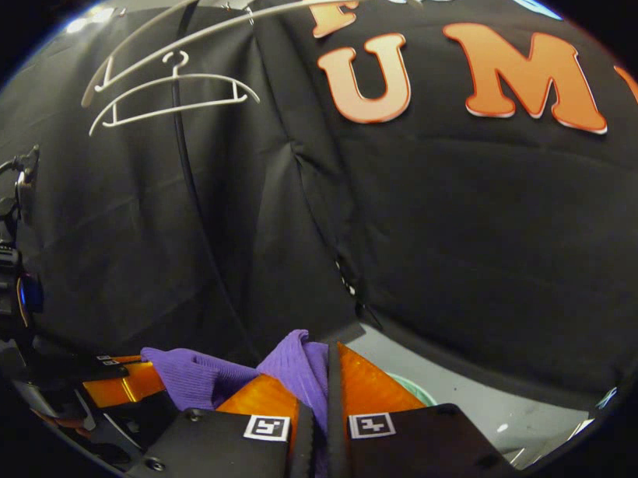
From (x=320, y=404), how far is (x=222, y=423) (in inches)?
1.46

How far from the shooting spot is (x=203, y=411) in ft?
0.198

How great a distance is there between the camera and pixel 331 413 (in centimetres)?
6.9

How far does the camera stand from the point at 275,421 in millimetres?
61

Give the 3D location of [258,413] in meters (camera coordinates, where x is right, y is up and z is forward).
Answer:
(-0.022, -0.072, 0.068)

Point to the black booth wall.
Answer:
(478, 251)

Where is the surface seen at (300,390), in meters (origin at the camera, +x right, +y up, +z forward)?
(-0.007, -0.068, 0.082)

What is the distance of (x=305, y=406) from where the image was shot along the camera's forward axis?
7.4 cm

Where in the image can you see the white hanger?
(171, 95)

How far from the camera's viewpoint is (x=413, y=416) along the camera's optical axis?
0.060m

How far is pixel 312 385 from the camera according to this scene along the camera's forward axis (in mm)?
84

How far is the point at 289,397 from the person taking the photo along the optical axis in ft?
0.261

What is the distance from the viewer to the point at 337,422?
2.52 inches
